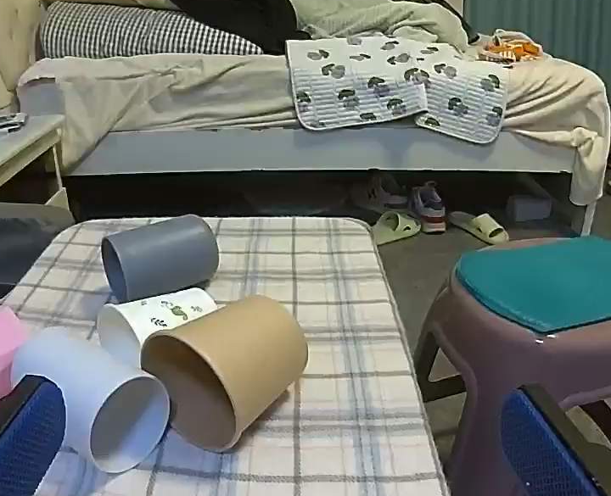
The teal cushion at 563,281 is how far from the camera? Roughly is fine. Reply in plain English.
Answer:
The teal cushion at 563,281 is at a depth of 608 millimetres.
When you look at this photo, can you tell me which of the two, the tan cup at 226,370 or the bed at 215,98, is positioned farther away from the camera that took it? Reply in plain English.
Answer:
When the tan cup at 226,370 and the bed at 215,98 are compared by camera distance, the farther is the bed.
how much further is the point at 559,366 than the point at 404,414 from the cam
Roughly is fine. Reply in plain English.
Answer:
From the camera, the point at 559,366 is more distant than the point at 404,414 by 156 millimetres.
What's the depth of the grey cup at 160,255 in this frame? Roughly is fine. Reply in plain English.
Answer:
The grey cup at 160,255 is at a depth of 471 millimetres.
